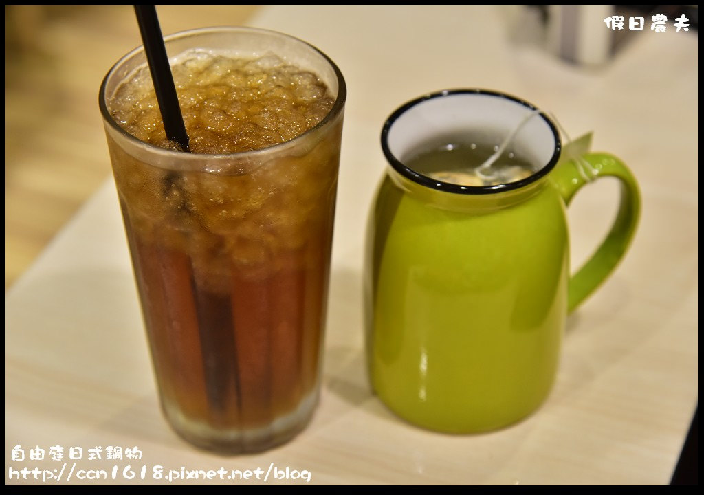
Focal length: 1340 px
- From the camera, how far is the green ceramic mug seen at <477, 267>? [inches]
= 19.5
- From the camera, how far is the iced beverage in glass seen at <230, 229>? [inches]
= 18.3
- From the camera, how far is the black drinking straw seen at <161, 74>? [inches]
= 17.4
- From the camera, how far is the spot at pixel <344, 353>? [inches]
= 22.6
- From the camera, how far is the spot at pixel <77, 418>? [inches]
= 21.3
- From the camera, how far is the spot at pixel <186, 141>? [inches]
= 18.0
